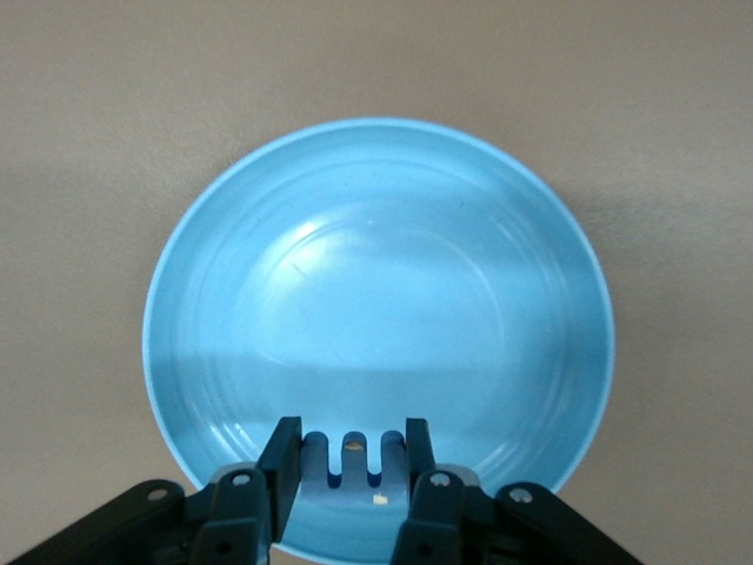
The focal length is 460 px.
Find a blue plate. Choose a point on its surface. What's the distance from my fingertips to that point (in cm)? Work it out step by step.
Where the fingertips would meet: at (351, 460), depth ≈ 16.4 cm
Blue plate: at (378, 271), depth ≈ 20.7 cm
Forward = object depth - fingertip depth = 20.7 - 16.4 = 4.3 cm
Right of the fingertips ≈ 0.9 cm
Down from the fingertips ≈ -7.0 cm
Distance = sqrt(forward^2 + right^2 + down^2) = sqrt(4.3^2 + 0.9^2 + (-7.0)^2) = 8.3 cm
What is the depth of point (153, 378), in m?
0.192
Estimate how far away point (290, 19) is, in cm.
19.2
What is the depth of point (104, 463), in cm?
22.8
